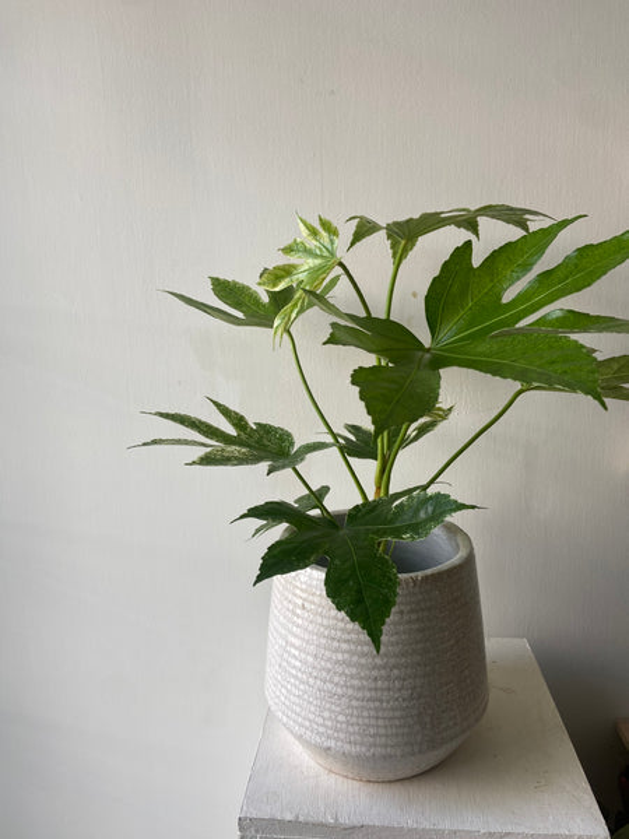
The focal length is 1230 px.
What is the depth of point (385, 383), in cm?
76.3
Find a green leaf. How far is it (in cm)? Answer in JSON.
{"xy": [439, 221], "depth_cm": 89.6}
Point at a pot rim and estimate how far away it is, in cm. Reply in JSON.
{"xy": [429, 571], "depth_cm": 92.0}
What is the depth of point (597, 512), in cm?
114.5
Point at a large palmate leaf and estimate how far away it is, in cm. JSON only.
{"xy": [352, 550], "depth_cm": 83.9}
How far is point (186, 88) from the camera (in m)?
1.09
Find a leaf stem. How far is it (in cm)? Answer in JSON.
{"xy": [324, 418], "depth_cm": 98.9}
